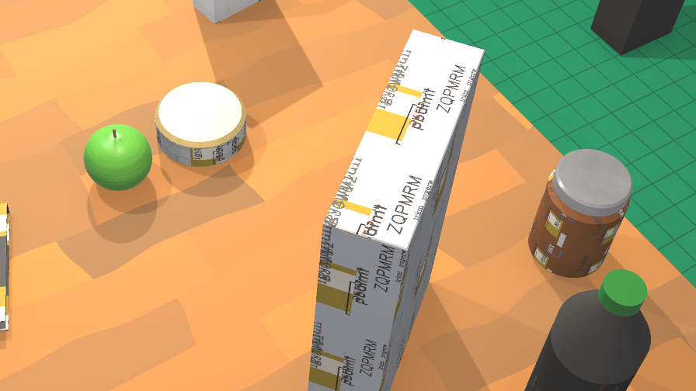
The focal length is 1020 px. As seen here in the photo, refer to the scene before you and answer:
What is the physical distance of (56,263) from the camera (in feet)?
2.888

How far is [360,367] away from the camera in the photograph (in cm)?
68.7

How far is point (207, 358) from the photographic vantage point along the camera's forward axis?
833mm

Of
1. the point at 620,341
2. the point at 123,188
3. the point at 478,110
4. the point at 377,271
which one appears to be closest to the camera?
the point at 377,271

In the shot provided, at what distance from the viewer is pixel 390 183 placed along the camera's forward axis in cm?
60.4

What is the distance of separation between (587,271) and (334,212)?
387 mm

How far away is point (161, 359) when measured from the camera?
32.65 inches

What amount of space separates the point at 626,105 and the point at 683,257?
37.5cm

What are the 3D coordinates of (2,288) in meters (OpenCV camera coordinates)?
(-0.285, 0.077, 0.844)

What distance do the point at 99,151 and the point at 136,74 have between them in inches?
6.21

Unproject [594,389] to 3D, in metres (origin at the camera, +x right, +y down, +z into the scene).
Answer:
(0.176, 0.139, 0.730)

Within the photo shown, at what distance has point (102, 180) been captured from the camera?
0.904 metres

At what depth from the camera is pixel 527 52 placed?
2.142 metres

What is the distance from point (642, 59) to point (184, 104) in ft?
4.713

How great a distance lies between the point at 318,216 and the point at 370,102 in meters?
0.158

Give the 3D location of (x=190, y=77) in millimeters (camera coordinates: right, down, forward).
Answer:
(-159, -119, 1033)

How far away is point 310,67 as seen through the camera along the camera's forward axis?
3.462 ft

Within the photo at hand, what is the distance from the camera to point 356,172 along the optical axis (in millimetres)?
607

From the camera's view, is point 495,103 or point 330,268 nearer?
point 330,268

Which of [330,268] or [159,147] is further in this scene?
[159,147]

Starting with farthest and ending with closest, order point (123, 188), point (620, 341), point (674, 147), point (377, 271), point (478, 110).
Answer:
point (674, 147)
point (478, 110)
point (123, 188)
point (620, 341)
point (377, 271)

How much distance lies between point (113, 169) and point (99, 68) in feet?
0.583
